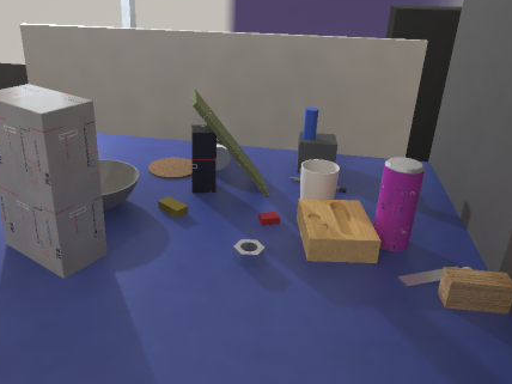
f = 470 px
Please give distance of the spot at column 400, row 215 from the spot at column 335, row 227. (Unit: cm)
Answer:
9.0 cm
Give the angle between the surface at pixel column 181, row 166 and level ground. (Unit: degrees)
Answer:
0°
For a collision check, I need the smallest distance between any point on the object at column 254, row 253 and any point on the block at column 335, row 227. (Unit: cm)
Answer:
6.2 cm
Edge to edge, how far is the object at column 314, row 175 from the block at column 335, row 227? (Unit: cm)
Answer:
0.8 cm
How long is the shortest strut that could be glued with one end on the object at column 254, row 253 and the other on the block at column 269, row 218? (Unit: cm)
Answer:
7.7 cm
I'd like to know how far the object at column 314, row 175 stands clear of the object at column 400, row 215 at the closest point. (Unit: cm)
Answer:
8.6 cm
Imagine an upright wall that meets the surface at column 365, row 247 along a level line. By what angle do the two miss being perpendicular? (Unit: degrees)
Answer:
89°
